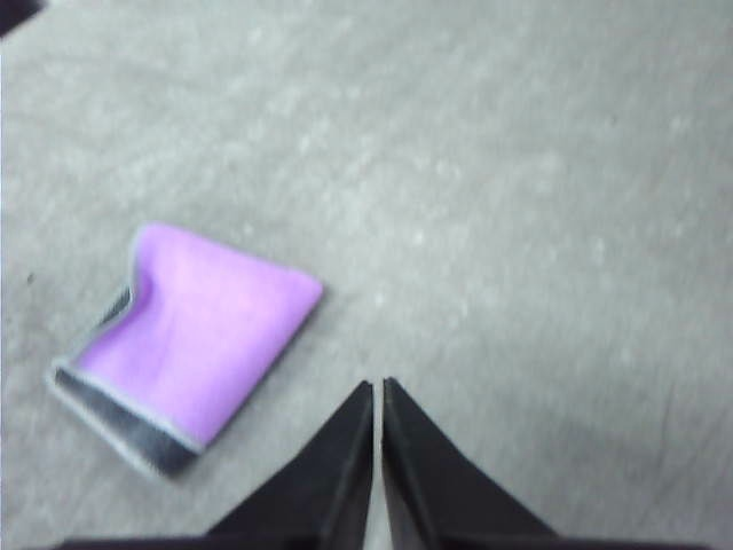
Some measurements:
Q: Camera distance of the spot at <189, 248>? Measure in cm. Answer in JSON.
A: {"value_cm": 33.7}
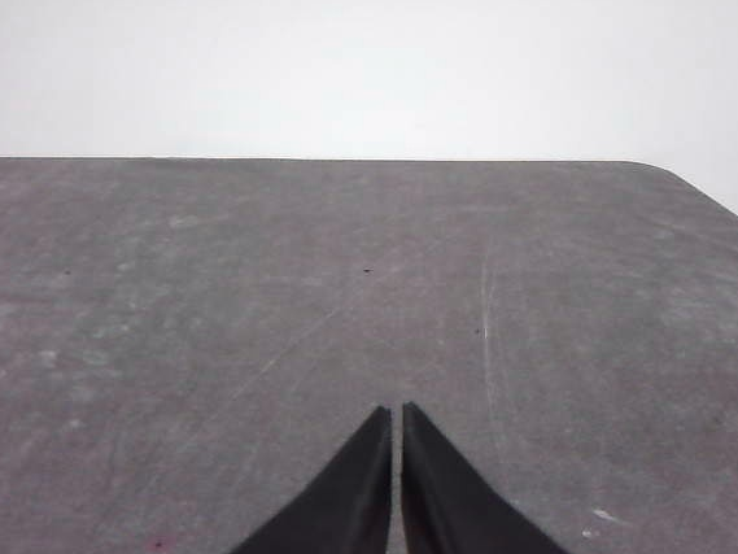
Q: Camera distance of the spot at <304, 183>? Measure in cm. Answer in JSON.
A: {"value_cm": 64.9}
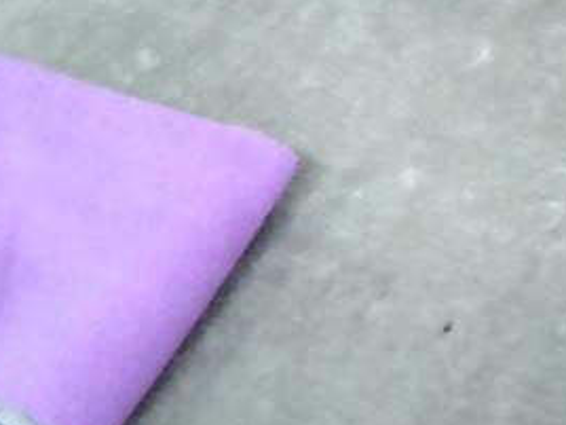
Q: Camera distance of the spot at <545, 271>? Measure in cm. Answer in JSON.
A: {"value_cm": 26.7}
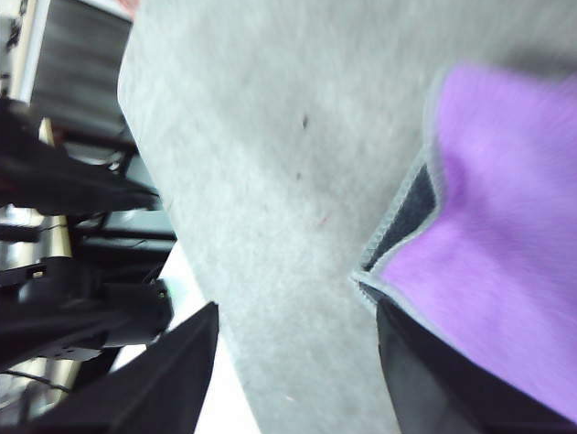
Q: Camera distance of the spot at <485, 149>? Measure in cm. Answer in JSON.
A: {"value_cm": 16.3}
